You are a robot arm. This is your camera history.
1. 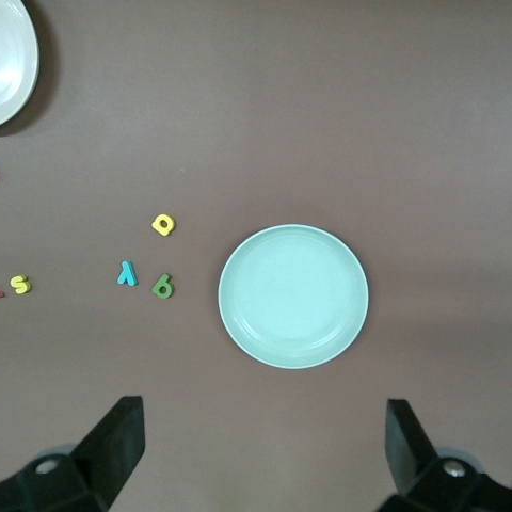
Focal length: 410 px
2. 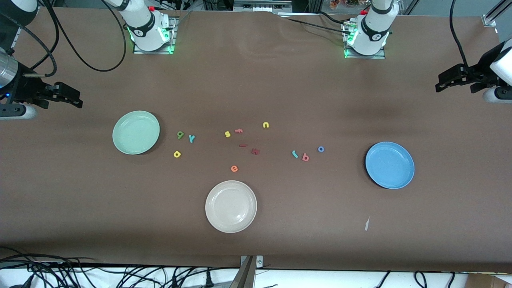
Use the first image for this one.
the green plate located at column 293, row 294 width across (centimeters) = 19.8
